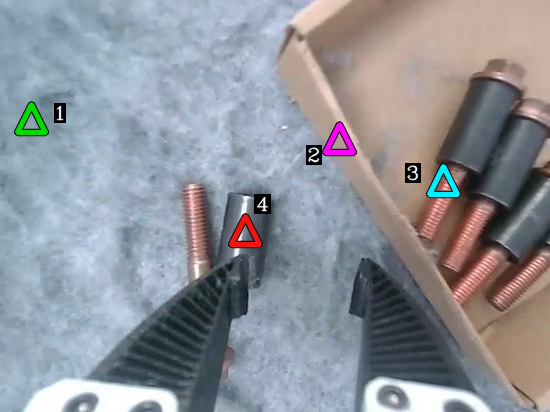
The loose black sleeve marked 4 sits 14.6 cm from the camera.
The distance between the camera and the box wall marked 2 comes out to 13.5 cm.
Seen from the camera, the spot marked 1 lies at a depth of 14.0 cm.
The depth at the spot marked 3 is 16.0 cm.
